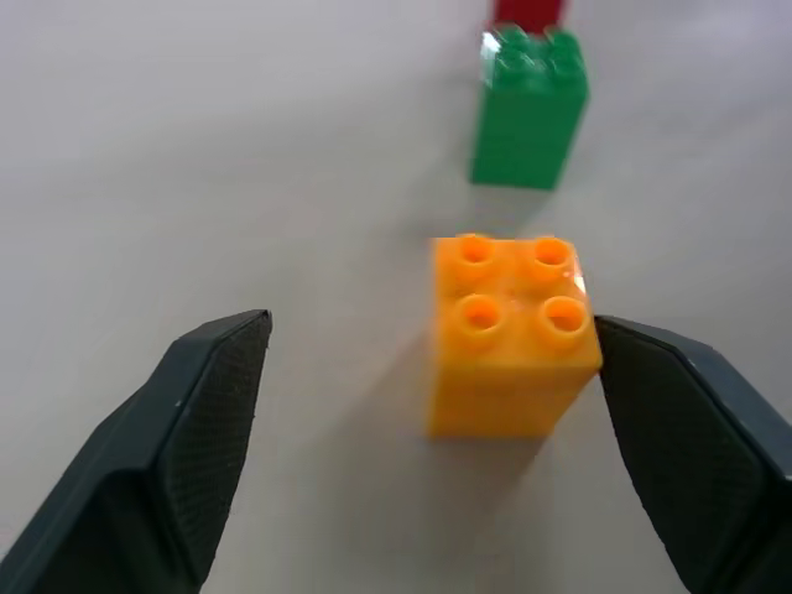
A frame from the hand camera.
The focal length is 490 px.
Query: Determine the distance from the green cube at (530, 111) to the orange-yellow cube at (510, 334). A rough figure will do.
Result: 0.10 m
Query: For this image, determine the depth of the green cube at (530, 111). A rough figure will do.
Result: 0.16 m
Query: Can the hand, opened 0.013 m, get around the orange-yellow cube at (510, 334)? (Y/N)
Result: N
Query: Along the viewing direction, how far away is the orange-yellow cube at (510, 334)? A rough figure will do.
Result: 0.10 m
